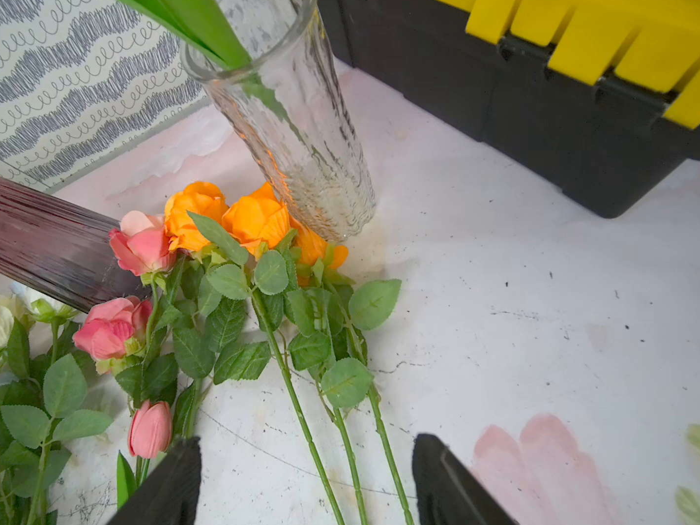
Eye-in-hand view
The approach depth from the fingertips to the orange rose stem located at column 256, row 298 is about 19.5 centimetres.
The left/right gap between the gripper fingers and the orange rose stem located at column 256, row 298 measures 4.5 centimetres to the left.
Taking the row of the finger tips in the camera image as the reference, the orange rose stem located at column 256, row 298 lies above it.
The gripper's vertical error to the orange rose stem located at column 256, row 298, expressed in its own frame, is 7.2 centimetres down.
